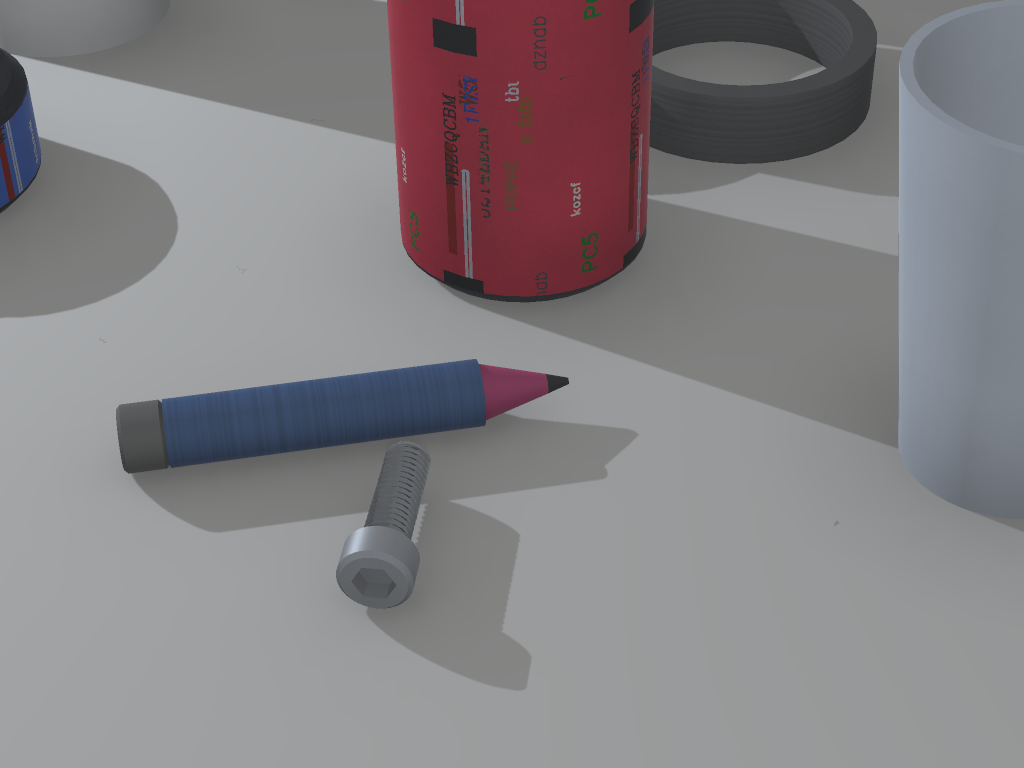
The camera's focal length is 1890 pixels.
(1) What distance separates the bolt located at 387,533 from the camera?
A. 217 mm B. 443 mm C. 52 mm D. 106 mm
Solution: B.
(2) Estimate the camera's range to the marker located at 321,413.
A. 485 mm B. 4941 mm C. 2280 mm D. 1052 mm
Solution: A.
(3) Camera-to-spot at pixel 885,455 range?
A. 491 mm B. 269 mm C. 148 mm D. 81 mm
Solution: A.
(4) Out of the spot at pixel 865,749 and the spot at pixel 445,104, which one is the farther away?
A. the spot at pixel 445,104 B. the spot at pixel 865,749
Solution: A.
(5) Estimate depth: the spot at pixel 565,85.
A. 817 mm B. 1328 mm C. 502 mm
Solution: C.
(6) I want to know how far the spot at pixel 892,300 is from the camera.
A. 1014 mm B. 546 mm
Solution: B.
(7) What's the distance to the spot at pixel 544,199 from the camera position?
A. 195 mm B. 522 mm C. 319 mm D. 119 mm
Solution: B.
